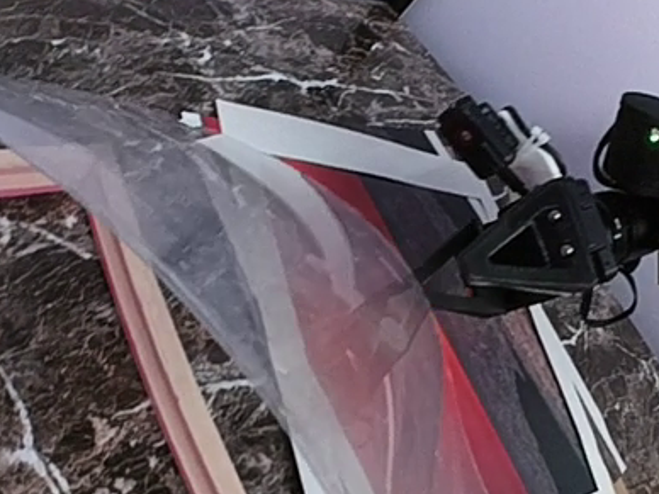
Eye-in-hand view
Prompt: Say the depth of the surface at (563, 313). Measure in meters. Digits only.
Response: 0.56

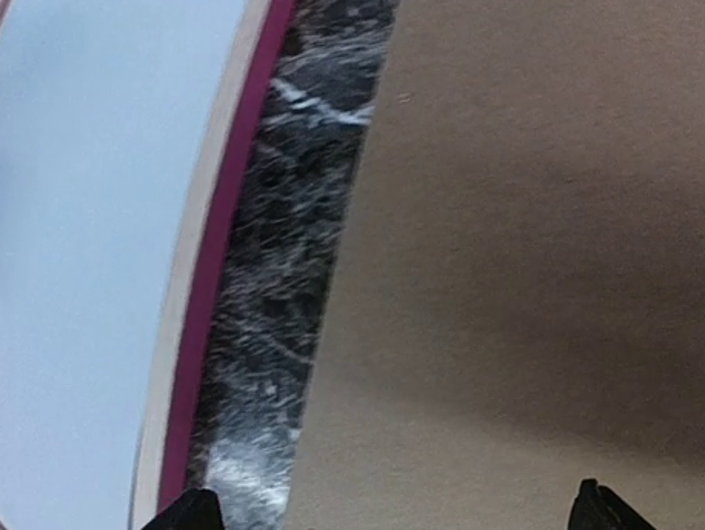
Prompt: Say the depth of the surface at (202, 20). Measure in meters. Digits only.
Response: 0.26

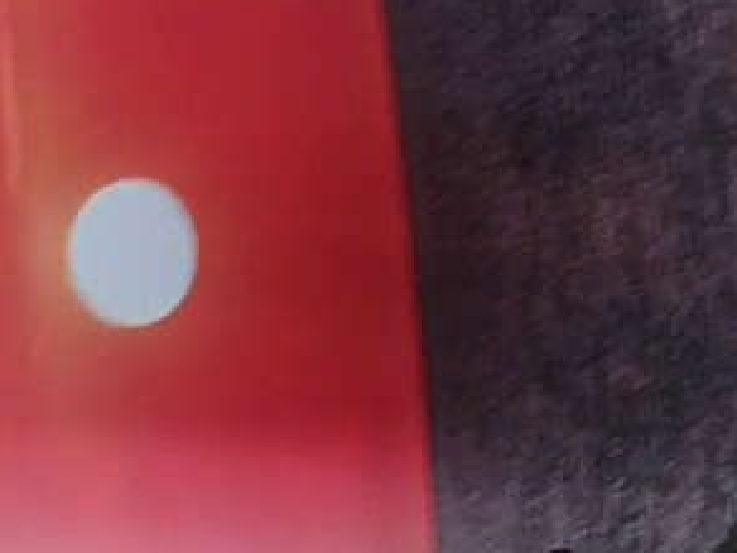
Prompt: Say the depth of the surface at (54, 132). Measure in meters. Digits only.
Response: 0.15

